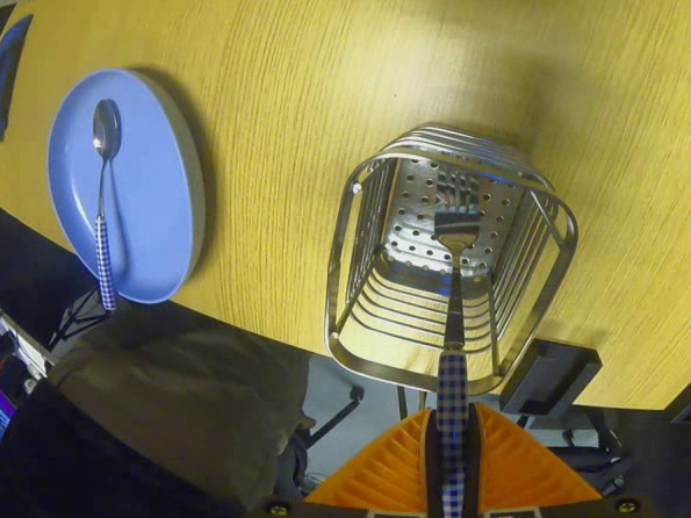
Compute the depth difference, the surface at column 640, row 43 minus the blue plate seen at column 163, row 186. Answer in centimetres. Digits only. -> -14.1
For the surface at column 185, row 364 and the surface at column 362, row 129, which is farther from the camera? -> surface at column 185, row 364
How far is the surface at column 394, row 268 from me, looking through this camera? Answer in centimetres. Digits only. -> 22.8
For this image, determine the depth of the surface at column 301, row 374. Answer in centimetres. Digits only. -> 59.3
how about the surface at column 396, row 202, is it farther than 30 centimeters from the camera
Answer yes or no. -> No.
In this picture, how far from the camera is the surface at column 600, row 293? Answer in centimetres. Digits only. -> 20.9
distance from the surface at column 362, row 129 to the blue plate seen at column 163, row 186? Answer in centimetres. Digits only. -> 16.6
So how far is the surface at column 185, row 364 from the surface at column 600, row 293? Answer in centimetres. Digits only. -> 46.8
